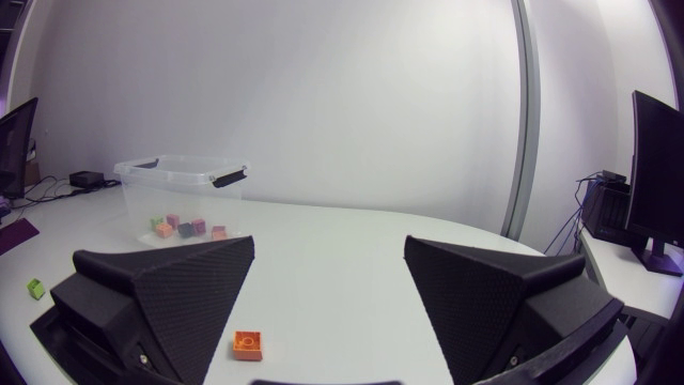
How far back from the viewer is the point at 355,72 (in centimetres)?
72.8

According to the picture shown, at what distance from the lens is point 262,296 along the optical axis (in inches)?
13.18

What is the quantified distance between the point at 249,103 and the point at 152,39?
601 mm

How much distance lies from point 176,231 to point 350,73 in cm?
66.0

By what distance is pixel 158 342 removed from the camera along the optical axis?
38mm

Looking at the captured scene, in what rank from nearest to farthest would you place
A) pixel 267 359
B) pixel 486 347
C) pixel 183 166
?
pixel 486 347 → pixel 267 359 → pixel 183 166

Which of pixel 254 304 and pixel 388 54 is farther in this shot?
pixel 388 54

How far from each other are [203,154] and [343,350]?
79.1 centimetres

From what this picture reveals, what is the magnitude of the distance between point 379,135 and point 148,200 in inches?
26.51

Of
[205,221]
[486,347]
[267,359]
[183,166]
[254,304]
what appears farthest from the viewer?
[183,166]

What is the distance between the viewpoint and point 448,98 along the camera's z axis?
2.416ft

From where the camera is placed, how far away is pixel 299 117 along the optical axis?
2.503 ft

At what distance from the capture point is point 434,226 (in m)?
0.673

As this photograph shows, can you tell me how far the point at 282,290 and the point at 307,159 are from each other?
19.61 inches

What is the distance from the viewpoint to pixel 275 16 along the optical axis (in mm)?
684

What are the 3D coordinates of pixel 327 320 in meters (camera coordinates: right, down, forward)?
(-0.007, 0.194, 0.298)

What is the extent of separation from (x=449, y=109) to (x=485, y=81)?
205 mm

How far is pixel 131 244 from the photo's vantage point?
39.6 centimetres

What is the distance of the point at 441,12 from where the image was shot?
2.179 feet

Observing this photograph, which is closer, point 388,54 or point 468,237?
point 468,237

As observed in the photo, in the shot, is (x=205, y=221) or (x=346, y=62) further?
(x=346, y=62)

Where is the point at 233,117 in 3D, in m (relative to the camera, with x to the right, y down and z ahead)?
(-0.338, -0.216, 0.765)

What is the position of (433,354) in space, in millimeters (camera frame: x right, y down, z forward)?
(126, 218, 227)
